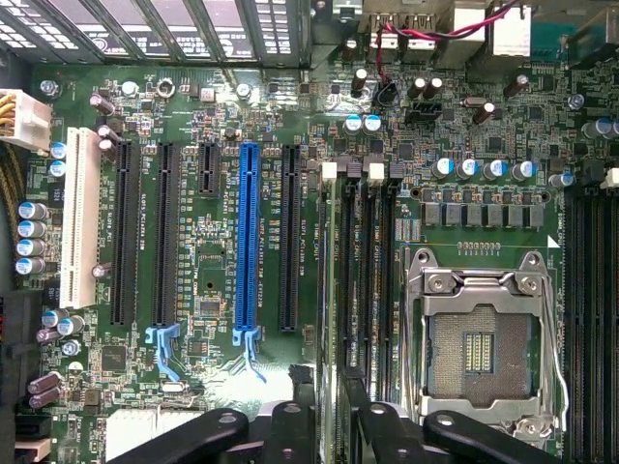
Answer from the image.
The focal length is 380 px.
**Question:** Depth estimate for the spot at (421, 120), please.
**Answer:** 19.5 centimeters.

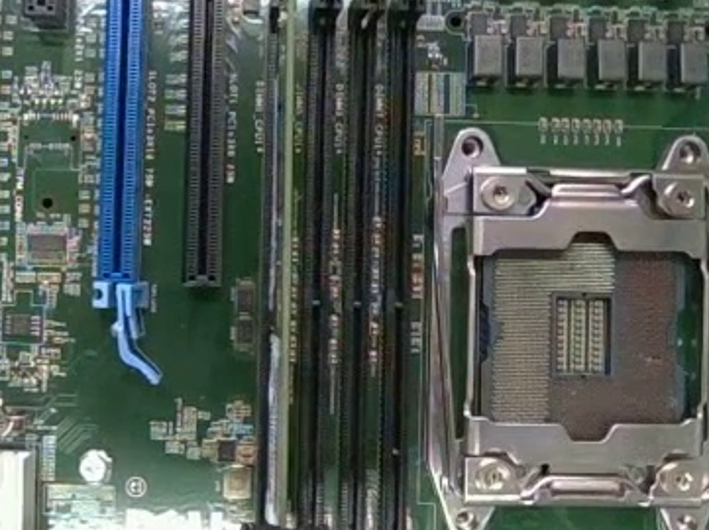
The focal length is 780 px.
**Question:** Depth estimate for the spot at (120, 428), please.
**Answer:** 19.0 centimeters.

